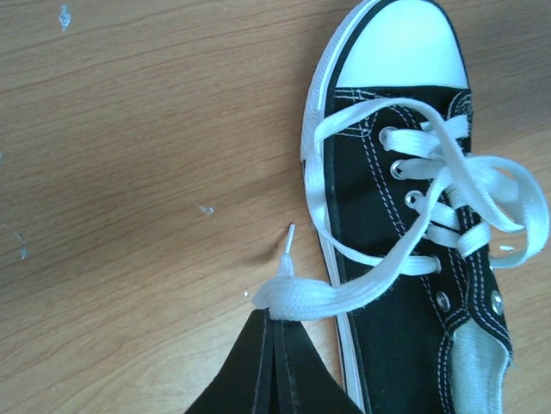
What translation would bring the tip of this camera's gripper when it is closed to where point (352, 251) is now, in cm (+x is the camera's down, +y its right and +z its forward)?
(-1.4, 3.8, 6.6)

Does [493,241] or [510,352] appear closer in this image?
[510,352]

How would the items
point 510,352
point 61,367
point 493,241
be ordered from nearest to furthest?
1. point 510,352
2. point 61,367
3. point 493,241

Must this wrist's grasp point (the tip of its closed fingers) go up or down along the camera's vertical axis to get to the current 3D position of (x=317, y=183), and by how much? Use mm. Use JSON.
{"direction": "up", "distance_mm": 47}

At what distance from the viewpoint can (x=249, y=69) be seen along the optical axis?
18.9 cm

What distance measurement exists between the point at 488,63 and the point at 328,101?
134mm

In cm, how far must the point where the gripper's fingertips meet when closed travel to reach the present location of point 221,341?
9.6

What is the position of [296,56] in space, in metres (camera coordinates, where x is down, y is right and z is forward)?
(-0.088, 0.014, 0.195)

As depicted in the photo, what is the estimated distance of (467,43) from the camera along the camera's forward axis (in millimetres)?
218

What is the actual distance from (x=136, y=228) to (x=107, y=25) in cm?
10.8

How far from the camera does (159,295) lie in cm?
17.4

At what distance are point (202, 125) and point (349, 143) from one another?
0.08 metres

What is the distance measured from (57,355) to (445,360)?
0.19 metres

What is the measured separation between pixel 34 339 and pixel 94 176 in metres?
0.08

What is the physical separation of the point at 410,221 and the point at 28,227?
7.40 inches

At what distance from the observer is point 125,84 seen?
0.576ft

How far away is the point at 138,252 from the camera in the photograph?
0.17 metres

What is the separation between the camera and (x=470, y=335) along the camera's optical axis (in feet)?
0.50

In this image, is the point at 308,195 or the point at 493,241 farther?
the point at 493,241

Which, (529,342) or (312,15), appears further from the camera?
(529,342)

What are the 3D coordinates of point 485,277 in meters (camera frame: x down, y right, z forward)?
(0.028, 0.088, 0.139)

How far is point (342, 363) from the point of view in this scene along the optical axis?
0.18m

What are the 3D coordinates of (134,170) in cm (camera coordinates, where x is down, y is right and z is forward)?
(-2.0, -7.2, 17.5)

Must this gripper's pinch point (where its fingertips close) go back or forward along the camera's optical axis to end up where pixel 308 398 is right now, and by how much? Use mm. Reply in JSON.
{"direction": "back", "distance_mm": 41}

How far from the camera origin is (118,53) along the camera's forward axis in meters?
0.18

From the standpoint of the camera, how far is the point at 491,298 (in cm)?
13.8

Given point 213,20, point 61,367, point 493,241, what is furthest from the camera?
point 493,241
